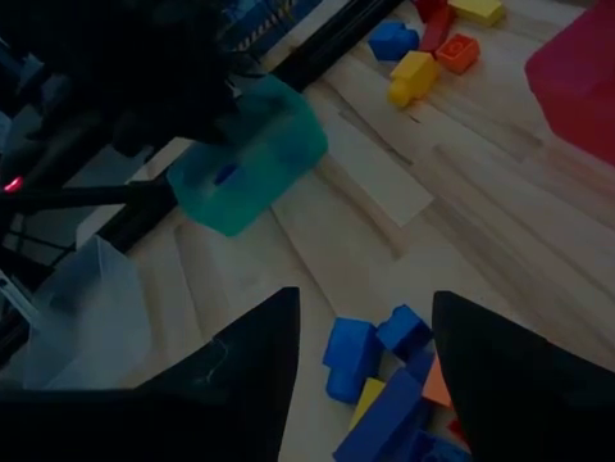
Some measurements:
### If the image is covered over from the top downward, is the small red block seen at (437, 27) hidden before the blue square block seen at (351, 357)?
Yes

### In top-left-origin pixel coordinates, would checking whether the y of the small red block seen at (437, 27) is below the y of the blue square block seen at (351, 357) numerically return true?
Yes

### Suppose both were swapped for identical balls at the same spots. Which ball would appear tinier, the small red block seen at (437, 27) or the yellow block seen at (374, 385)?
The small red block

